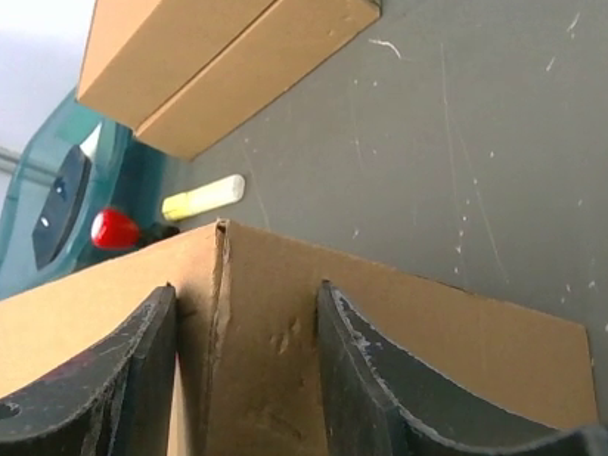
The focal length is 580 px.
Prompt: Which of the point at column 177, row 19 or the point at column 551, row 245 is the shorter distance from the camera?
Response: The point at column 551, row 245.

Prompt: Depth estimate for the point at column 530, row 248, please.
Response: 27.7cm.

Prompt: depth from camera for the point at column 267, row 434
Response: 13.3cm.

Prompt: Estimate the camera's range to the point at column 464, row 427.
Response: 6.9cm.

